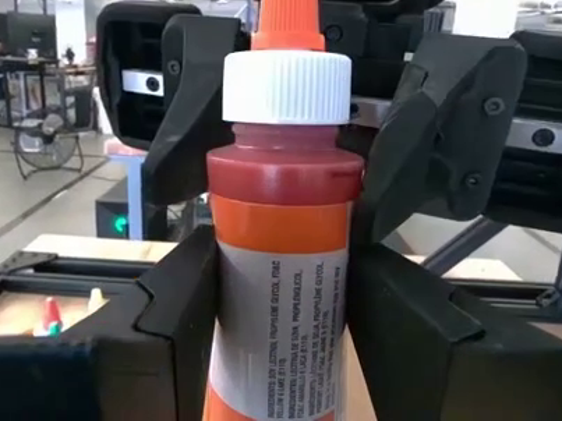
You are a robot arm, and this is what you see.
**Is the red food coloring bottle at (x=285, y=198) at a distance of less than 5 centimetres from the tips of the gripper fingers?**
Yes.

